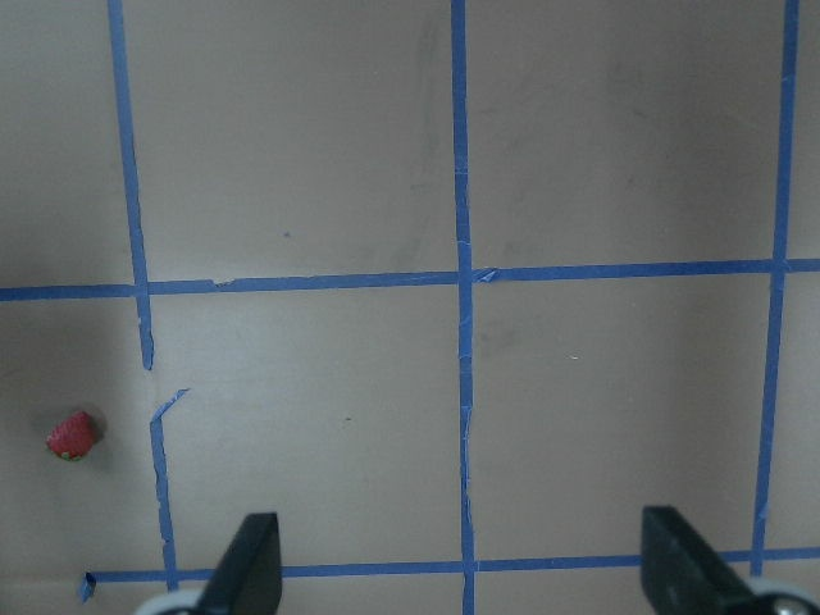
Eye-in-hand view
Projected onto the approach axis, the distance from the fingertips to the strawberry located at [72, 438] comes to 10.8 inches.
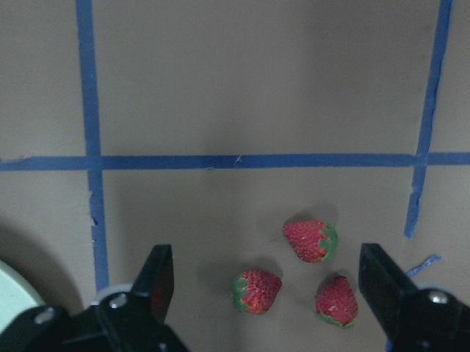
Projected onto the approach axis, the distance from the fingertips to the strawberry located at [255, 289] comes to 2.9 inches.
